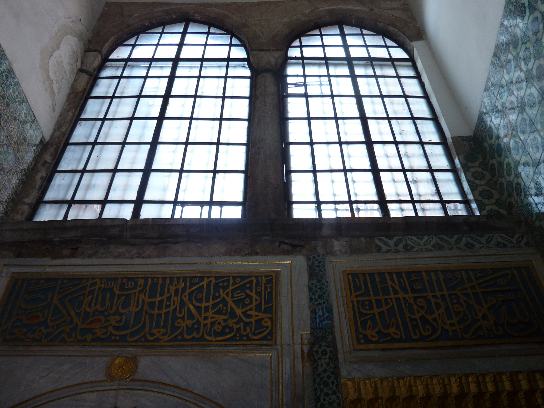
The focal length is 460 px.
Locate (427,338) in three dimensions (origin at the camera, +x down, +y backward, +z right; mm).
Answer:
(860, -2979, 994)

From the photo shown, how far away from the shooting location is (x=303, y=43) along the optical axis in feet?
18.8

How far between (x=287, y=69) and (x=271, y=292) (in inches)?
122

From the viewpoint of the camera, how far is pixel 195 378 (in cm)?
282

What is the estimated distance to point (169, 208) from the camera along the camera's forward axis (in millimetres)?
3931

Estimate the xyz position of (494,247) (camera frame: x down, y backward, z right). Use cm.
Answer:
(32, -342, 163)

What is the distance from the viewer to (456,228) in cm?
352

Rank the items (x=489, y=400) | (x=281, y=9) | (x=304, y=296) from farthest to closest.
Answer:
(x=281, y=9), (x=304, y=296), (x=489, y=400)

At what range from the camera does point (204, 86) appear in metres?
5.15

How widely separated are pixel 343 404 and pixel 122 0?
594cm

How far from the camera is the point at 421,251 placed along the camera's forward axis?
3411 millimetres

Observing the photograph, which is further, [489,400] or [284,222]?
[284,222]

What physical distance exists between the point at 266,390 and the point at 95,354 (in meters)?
1.12

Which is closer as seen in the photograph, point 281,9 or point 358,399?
point 358,399

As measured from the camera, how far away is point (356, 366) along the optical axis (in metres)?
2.85

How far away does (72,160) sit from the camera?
4.36m

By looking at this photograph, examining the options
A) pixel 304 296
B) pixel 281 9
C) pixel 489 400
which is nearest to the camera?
pixel 489 400

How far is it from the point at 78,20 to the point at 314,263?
4.19 meters

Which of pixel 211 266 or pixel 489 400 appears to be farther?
pixel 211 266

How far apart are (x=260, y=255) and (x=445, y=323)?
133 centimetres

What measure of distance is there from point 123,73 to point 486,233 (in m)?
4.18

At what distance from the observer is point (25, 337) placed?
120 inches

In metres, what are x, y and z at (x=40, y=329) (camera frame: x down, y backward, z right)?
(0.84, -3.08, -1.55)
